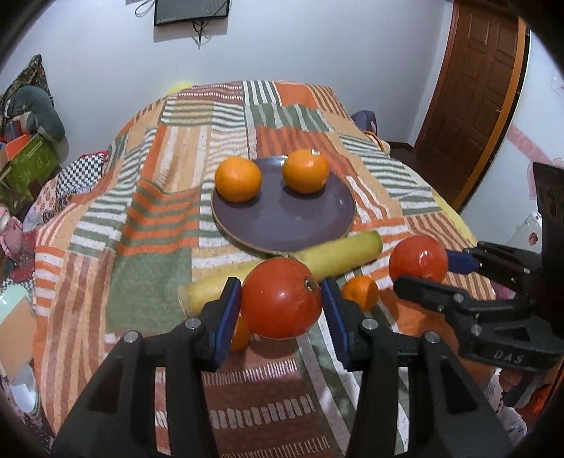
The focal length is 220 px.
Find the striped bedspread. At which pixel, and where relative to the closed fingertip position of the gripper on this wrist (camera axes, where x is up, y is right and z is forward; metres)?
[158, 218], offset (0.047, -0.169, 0.131)

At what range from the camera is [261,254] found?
238 mm

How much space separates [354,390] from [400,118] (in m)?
2.228

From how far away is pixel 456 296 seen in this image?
0.298 feet

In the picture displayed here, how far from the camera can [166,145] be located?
33.9 centimetres

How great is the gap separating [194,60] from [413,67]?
1.758m

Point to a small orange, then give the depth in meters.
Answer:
(360,292), 0.187 meters

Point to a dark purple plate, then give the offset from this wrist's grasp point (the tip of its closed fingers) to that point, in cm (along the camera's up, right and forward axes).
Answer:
(292, 221), offset (4.2, 1.3, 14.7)

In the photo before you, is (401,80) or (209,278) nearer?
(209,278)

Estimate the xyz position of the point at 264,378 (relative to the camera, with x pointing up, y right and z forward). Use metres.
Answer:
(-0.123, -0.015, 0.146)

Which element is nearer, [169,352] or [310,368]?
[169,352]

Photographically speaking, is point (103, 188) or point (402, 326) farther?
point (103, 188)

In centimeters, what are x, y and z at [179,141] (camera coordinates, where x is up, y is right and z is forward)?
(16.7, -20.1, 36.4)

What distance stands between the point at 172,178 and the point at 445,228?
0.473m

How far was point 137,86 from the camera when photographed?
825 mm

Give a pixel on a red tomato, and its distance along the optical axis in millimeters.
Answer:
(281, 298), 102 millimeters

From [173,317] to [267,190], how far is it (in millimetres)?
212

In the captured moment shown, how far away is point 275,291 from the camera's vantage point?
104mm

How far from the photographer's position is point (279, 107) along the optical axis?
503 millimetres

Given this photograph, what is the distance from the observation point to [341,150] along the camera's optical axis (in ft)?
1.417

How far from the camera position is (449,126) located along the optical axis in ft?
4.574

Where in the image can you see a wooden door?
(469,88)
